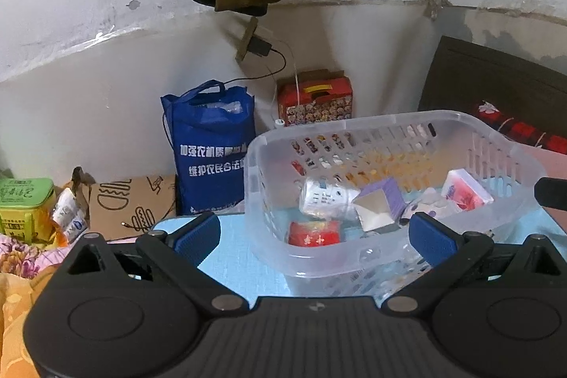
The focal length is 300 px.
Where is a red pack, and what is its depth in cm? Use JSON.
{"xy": [314, 232], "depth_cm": 31.9}
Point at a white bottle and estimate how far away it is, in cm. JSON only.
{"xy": [326, 198], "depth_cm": 32.4}
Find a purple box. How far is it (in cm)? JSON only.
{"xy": [384, 202], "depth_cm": 30.5}
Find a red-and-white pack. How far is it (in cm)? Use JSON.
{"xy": [465, 194], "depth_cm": 32.2}
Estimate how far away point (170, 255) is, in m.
0.074
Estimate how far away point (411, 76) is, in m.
1.206
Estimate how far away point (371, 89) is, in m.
1.145
